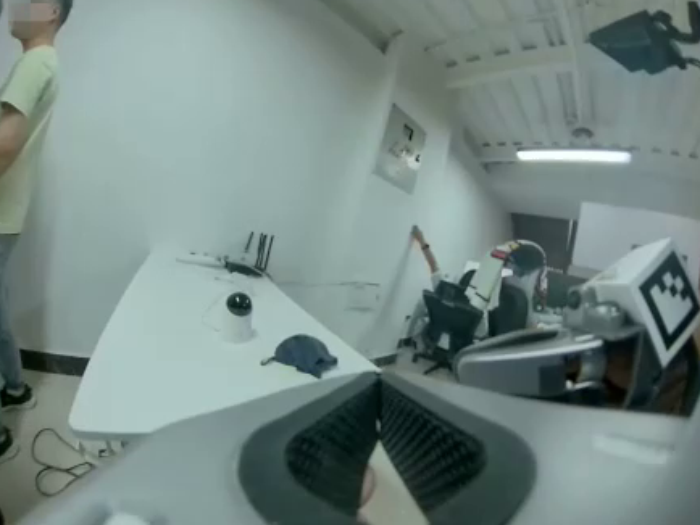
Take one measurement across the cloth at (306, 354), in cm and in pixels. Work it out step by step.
Physical size ≈ 13.7 cm
Opposite edges: (276, 347), (338, 362)
Apparent size = √((338 − 276)² + (362 − 347)²) = 64 px
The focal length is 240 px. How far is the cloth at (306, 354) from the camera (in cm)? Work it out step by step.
Depth = focal length × physical size ÷ apparent size = 240 × 13.7 ÷ 64 = 51.4 cm
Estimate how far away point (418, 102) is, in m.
1.795
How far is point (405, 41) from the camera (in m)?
1.590
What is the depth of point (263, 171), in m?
1.338
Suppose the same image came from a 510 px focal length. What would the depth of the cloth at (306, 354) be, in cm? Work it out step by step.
Depth = focal length × physical size ÷ apparent size = 510 × 13.7 ÷ 64 = 109.2 cm
